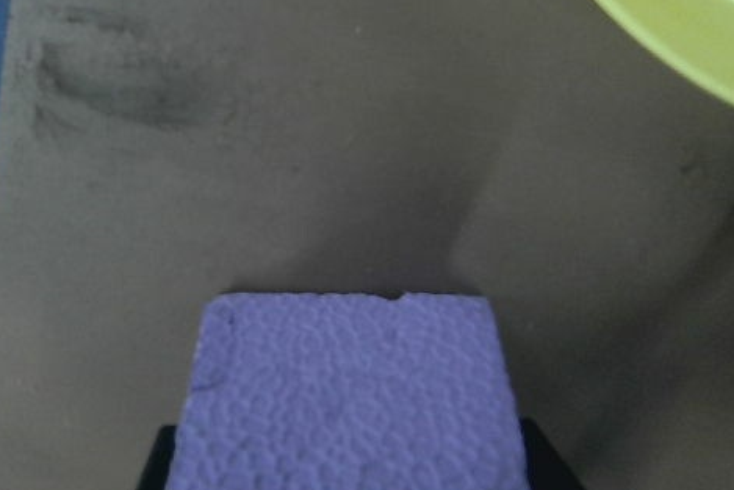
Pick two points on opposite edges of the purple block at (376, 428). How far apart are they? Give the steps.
Physical size ≈ 5.6 cm
Opposite edges: (179, 428), (518, 428)
Apparent size = 518 − 179 = 339 px
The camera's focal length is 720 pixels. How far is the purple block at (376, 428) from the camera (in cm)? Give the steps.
Depth = focal length × physical size ÷ apparent size = 720 × 5.6 ÷ 339 = 11.9 cm
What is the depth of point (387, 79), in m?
0.13
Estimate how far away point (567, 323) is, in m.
0.15
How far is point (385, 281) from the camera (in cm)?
15.3
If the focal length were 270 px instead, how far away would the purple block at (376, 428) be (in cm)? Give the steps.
Depth = focal length × physical size ÷ apparent size = 270 × 5.6 ÷ 339 = 4.5 cm
